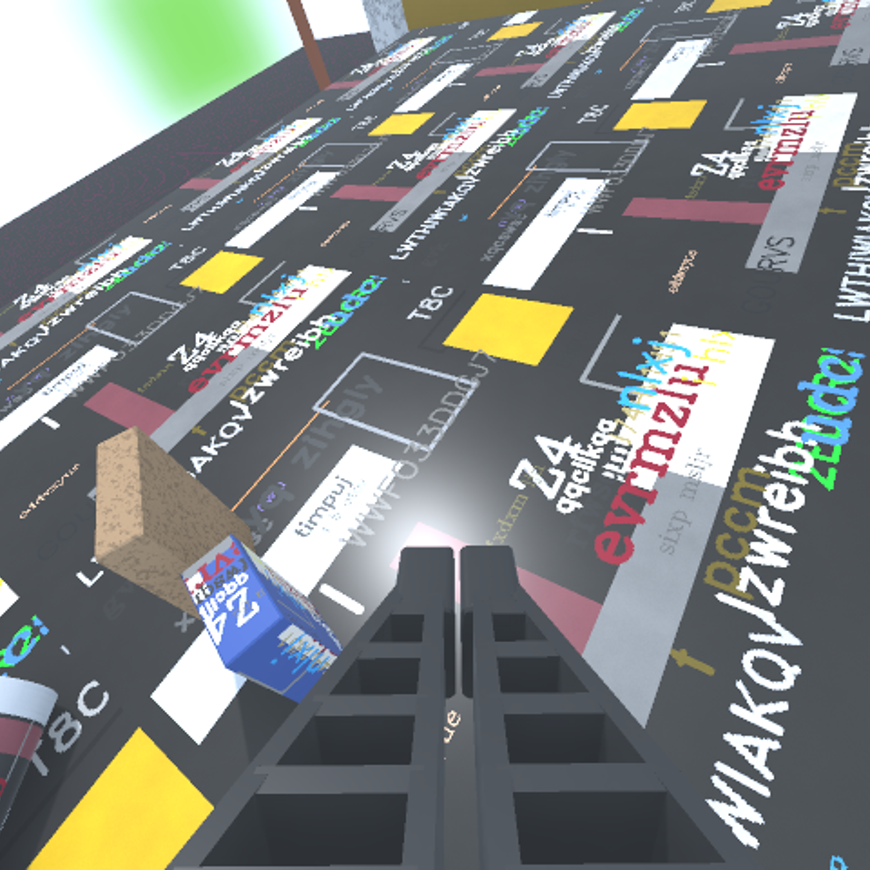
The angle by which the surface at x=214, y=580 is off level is 0°.
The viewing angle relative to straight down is 42°.
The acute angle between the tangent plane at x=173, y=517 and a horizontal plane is 90°.
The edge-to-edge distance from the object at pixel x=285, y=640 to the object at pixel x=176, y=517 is 5 mm.
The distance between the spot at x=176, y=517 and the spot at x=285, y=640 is 86 mm.
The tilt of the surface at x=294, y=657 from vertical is 0°.
